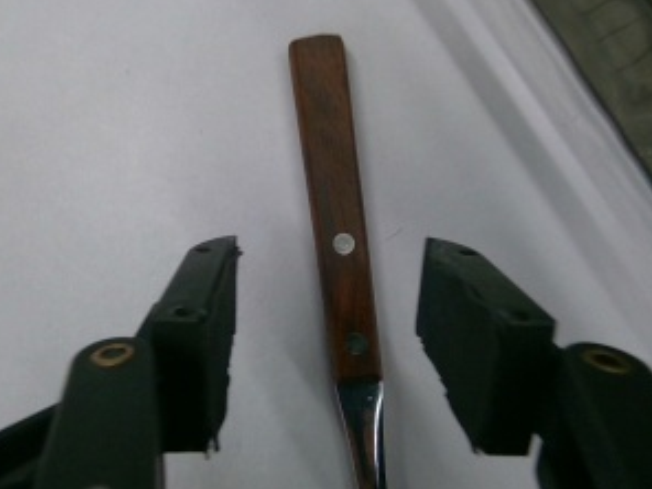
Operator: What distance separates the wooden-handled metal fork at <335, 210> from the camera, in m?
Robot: ~0.134 m
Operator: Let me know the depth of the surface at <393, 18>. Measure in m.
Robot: ~0.148 m
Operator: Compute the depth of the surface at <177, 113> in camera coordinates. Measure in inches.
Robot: ~5.4 in
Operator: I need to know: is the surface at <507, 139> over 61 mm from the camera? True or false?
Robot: True
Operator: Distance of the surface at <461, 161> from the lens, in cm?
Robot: ~14.6 cm
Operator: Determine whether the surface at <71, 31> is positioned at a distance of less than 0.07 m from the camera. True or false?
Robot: False
